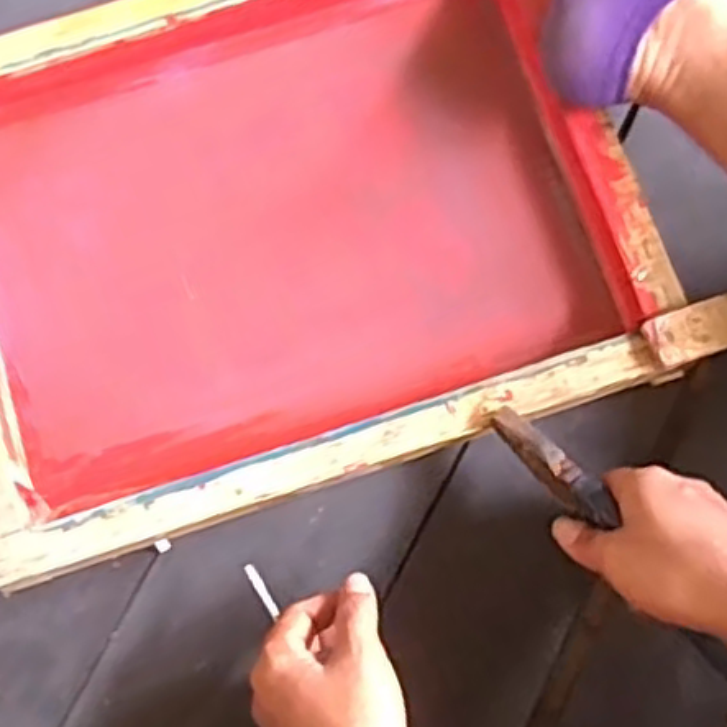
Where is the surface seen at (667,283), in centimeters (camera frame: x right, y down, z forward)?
(18.8, -4.9, 63.2)

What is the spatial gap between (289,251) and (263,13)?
173mm

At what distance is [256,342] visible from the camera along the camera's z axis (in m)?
0.674

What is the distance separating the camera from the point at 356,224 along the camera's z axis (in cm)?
68.5

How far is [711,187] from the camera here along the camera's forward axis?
0.681 meters

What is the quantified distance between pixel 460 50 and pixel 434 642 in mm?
398

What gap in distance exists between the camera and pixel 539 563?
0.629 meters

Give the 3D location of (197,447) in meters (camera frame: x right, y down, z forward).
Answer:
(-0.107, 0.055, 0.647)

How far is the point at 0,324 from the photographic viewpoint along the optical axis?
2.180 ft

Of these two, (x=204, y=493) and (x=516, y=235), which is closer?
(x=204, y=493)

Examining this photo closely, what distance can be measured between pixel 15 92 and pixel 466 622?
0.468 m

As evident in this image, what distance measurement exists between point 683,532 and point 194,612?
300mm

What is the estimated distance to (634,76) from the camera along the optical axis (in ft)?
2.037

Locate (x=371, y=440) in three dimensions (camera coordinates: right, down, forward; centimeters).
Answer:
(0.5, 4.7, 61.0)

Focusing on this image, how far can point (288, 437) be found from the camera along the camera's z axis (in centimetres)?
64.4

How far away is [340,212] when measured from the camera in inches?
27.08

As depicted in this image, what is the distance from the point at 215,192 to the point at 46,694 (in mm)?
344

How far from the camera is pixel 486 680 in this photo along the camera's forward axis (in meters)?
0.615

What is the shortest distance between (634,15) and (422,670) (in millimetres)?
415

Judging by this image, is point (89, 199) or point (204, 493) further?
point (89, 199)
